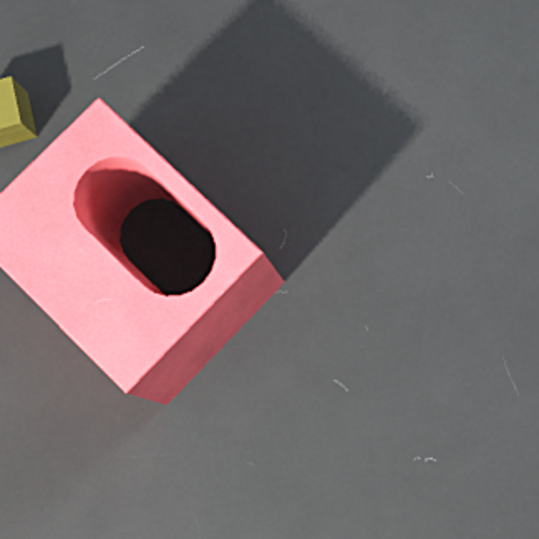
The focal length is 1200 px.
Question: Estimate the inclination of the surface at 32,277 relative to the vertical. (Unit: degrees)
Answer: 90

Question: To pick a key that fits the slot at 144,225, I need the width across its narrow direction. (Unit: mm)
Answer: 29

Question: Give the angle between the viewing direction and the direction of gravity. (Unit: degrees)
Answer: 12

